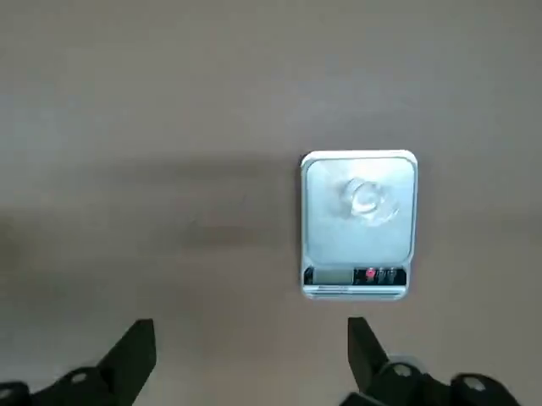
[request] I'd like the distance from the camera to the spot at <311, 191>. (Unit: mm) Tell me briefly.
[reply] The distance from the camera to the spot at <311, 191> is 414 mm.
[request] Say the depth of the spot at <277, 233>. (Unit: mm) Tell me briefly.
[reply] The estimated depth of the spot at <277, 233> from the camera is 461 mm.
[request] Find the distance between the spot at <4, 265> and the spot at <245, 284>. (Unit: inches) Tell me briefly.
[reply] Straight-line distance, the spot at <4, 265> to the spot at <245, 284>: 14.5 in.
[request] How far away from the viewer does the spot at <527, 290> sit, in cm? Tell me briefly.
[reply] The z-distance from the camera to the spot at <527, 290> is 45.4 cm.
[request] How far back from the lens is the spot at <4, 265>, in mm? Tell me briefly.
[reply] Looking through the camera, the spot at <4, 265> is about 494 mm away.
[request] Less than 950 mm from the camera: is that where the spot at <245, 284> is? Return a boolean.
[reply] true
